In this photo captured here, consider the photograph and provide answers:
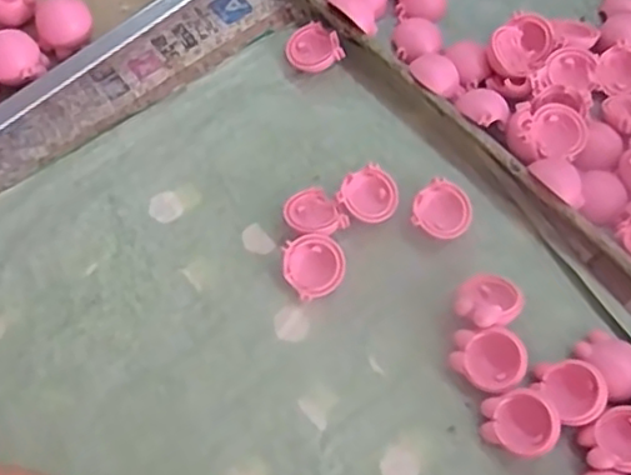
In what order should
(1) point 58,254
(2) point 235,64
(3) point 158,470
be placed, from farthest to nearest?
(2) point 235,64
(1) point 58,254
(3) point 158,470

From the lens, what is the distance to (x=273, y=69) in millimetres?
414

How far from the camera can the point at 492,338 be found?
345 mm

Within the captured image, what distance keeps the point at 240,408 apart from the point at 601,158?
8.80 inches

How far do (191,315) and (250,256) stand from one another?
0.041 metres

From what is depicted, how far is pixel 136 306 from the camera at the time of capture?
358mm

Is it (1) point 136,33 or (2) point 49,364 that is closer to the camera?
(2) point 49,364

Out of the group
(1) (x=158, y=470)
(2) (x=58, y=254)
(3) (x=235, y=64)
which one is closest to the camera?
(1) (x=158, y=470)

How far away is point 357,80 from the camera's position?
16.31 inches

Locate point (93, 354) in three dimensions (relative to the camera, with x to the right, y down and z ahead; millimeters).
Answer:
(-104, 55, 349)

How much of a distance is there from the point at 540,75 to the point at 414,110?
6.9 centimetres

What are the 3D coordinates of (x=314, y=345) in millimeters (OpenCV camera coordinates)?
(-1, 52, 357)

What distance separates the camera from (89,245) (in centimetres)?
36.9

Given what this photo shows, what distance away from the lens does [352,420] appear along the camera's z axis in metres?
0.343

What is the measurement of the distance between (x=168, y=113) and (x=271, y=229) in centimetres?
8.8

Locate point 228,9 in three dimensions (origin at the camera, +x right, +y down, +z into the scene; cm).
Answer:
(-5.1, -13.3, 43.0)

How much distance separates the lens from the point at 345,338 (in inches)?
14.13

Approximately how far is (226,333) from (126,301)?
51mm

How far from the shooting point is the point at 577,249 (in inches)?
15.08

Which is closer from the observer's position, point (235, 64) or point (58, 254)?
point (58, 254)

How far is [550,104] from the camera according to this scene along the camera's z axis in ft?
1.269

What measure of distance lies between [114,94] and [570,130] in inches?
9.65

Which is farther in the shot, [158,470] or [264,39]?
[264,39]
